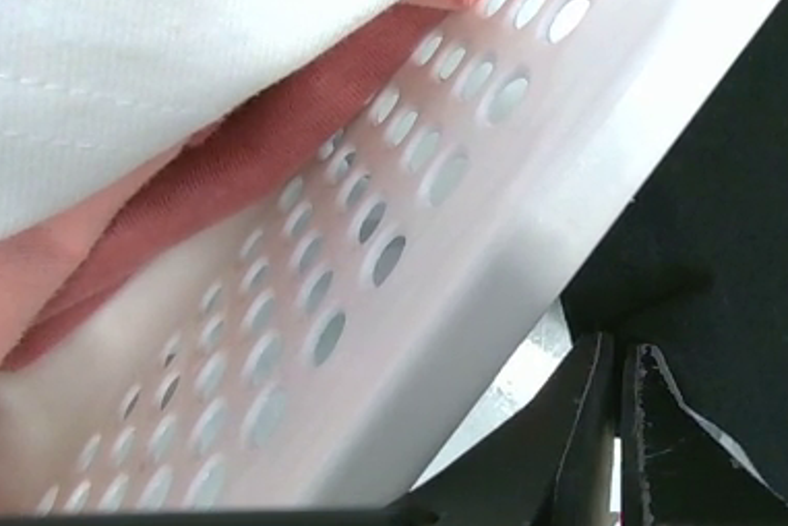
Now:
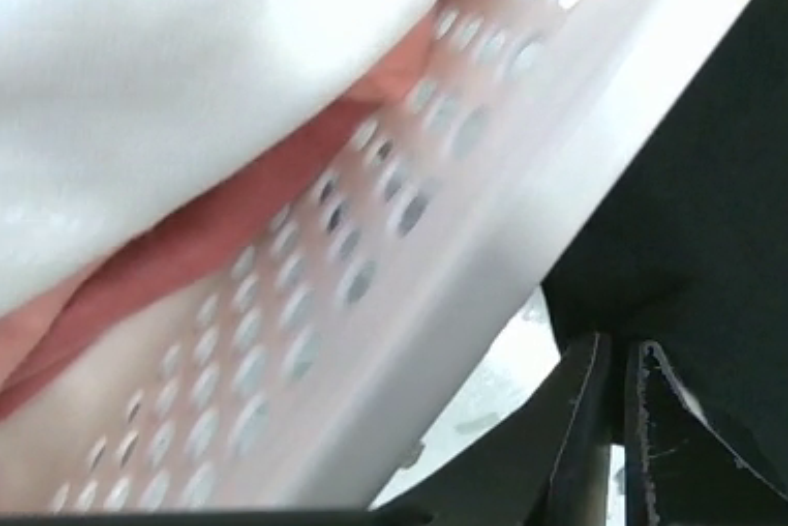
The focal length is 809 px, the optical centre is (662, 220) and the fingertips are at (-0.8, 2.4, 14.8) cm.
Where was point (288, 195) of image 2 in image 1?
[344, 114]
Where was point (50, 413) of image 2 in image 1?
[78, 360]
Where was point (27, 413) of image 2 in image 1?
[57, 356]
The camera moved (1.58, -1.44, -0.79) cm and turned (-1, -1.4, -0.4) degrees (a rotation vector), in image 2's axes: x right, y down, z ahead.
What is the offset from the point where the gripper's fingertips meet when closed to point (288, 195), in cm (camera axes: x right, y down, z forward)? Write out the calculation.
Match in image 1: (344, 114)
Lens distortion: small
Corrected for the turn = (344, 114) rotated by (1, 1.4, 0.4) degrees = (367, 99)
Shift in y = 99 − 195 = -96 px
Pixels from centre = 99 − 220 = -121 px
Depth = (focal length × move down − pixels from centre × move ahead) ÷ shift = (809 × (-1.44) − (-121) × (-0.79)) ÷ (-96) = (-1164.96 − 95.59) ÷ (-96) = -1260.55 ÷ (-96) = 13.1 cm
Right of the camera = (x − centre x) × depth ÷ focal length = (288 − 662) × 13.1 ÷ 809 = -6.1 cm
Down from the camera = (y − centre y) × depth ÷ focal length = (195 − 220) × 13.1 ÷ 809 = -0.4 cm
From the fingertips = (right, down, depth) − fingertips = (-6.1, -0.4, 13.1) − (-0.8, 2.4, 14.8) = (-5.3, -2.8, -1.7) cm
Would closing now pinch that exact spot? no
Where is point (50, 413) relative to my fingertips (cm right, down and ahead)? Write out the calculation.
Match in image 1: (78, 360)
Lens distortion: small
Corrected for the turn = (78, 360) rotated by (1, 1.4, 0.4) degrees = (108, 339)
Shift in y = 339 − 413 = -74 px
Pixels from centre = 339 − 220 = 119 px
Depth = (focal length × move down − pixels from centre × move ahead) ÷ shift = (809 × (-1.44) − 119 × (-0.79)) ÷ (-74) = (-1164.96 − (-94.01)) ÷ (-74) = -1070.95 ÷ (-74) = 14.5 cm
Right of the camera = (x − centre x) × depth ÷ focal length = (50 − 662) × 14.5 ÷ 809 = -11.0 cm
Down from the camera = (y − centre y) × depth ÷ focal length = (413 − 220) × 14.5 ÷ 809 = 3.5 cm
From the fingertips = (right, down, depth) − fingertips = (-11.0, 3.5, 14.5) − (-0.8, 2.4, 14.8) = (-10.2, 1.1, -0.3) cm
Would closing now pinch that exact spot? no
